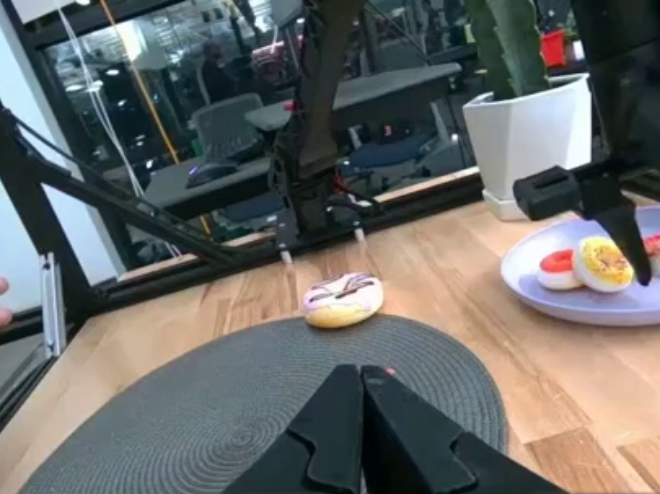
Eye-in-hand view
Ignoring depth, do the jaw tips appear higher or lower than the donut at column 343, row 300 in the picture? lower
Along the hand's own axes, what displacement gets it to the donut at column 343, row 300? 15 millimetres right, then 122 millimetres down, then 366 millimetres forward
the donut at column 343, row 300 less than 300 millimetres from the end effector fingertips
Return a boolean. false
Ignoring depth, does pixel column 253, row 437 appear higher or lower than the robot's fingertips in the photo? lower
